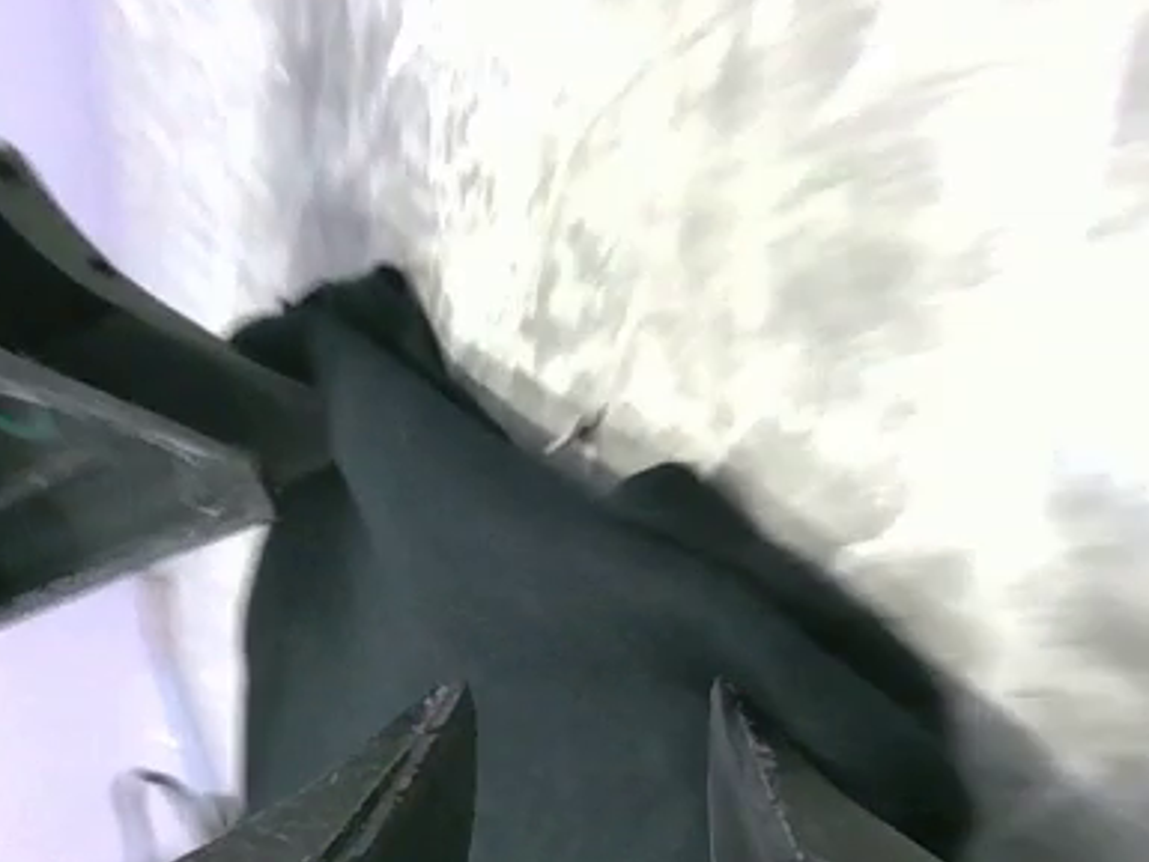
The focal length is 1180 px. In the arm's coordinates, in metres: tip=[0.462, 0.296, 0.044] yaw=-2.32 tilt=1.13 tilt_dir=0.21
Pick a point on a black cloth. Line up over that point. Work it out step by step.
Black cloth: pixel (446, 556)
Going straight down, the gripper lands at: (698, 683)
Gap right in the image ≈ -0.064 m
Gap up in the image ≈ 0.000 m
Image right, in the arm's axes = (cos(yaw), sin(yaw)) = (cos(-2.32), sin(-2.32)) = (-0.681, -0.732)
Image up, in the arm's axes = (-sin(yaw), cos(yaw)) = (0.732, -0.681)
Move = gap right * image right + gap up * image up = -0.064 * (-0.681, -0.732) + 0.000 * (0.732, -0.681) = (0.044, 0.047) m
Target = tip + move = (0.462, 0.296) + (0.044, 0.047) = (0.506, 0.343) m
Distance to move = sqrt(0.044^2 + 0.047^2) = 0.064 m
Lined up to begin with (within 0.02 m)? 0.064 >= 0.02, so no
